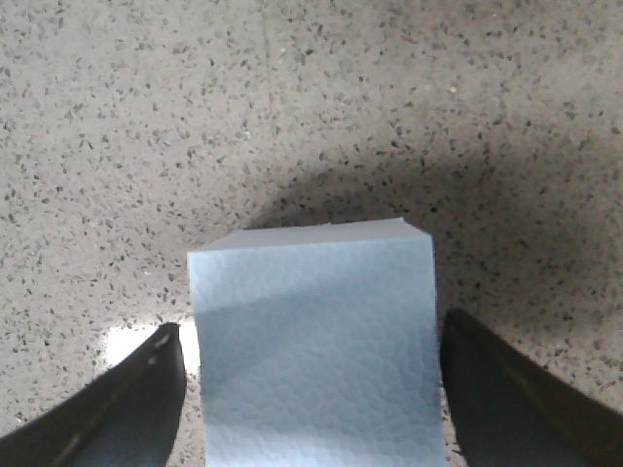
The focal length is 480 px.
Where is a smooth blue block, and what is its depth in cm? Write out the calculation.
Location: (314, 316)
Edge pixels: (200, 354), (436, 342)
Apparent span = sqrt((436 - 200)^2 + (354 - 342)^2) = 236 px
True span: about 5.8 cm
Depth = focal length * true span / apparent span = 480 * 5.8 / 236 = 11.8 cm
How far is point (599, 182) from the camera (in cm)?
16.9
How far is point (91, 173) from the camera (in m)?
0.18
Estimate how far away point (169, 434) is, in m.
0.10
